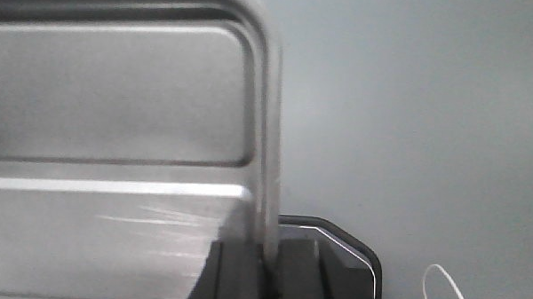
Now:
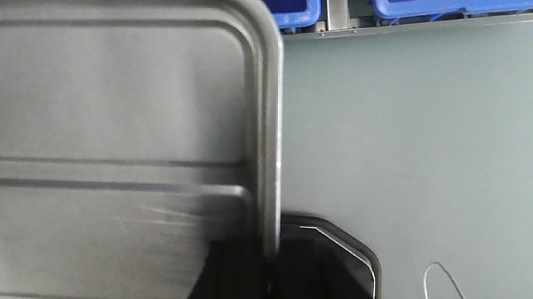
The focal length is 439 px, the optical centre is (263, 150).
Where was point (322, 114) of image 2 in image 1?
[323, 114]
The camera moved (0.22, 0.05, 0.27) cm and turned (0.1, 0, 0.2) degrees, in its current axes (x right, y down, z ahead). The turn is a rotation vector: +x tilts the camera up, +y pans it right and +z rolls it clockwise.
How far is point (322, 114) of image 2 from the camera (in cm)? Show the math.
Same point in image 1: (323, 114)
Lens distortion: small
With the camera's turn undone = (323, 114) rotated by (-0.1, 0, -0.2) degrees = (323, 115)
Parallax in x = 323 − 322 = 1 px, too small to triangulate
Depth ≈ 95.0 cm
